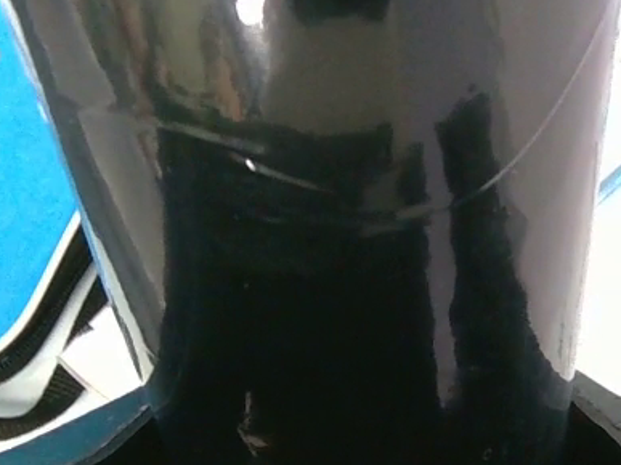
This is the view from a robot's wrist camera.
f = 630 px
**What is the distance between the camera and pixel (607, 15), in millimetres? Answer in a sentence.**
The distance between the lens and pixel (607, 15) is 67 millimetres.

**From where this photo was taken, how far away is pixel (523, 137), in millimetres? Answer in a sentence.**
The camera sees pixel (523, 137) at a depth of 65 millimetres.

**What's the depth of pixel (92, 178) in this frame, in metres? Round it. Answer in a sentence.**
Measured from the camera, pixel (92, 178) is 0.07 metres away.

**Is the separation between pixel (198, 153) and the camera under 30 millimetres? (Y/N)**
N.

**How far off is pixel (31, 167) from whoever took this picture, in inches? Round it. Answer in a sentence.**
The camera is separated from pixel (31, 167) by 11 inches.

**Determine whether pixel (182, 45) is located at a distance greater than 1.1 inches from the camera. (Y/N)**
Y.

